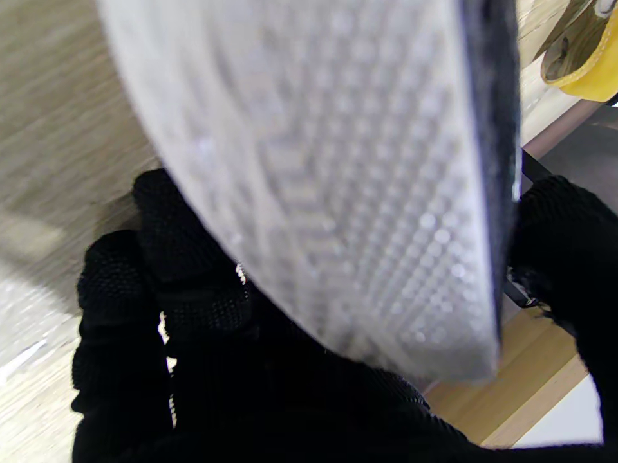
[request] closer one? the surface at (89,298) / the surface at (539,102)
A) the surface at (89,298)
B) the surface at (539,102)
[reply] A)
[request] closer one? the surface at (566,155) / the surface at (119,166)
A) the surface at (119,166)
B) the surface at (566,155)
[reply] A)
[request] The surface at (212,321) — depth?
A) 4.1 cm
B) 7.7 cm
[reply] B)
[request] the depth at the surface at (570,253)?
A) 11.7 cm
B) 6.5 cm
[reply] B)
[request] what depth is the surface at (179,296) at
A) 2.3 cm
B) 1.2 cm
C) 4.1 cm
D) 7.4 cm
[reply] D)
